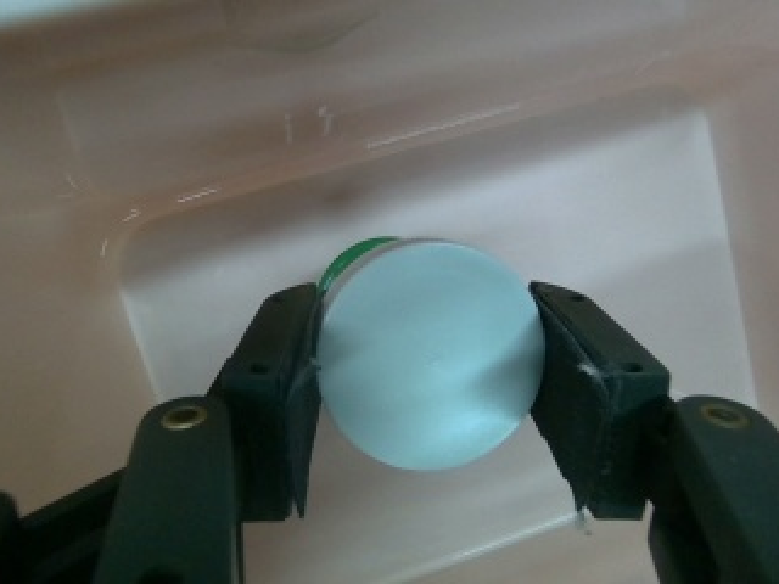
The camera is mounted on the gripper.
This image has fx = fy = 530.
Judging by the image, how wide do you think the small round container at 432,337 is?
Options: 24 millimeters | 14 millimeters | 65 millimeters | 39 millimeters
39 millimeters
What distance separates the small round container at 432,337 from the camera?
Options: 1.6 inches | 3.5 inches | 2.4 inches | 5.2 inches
3.5 inches
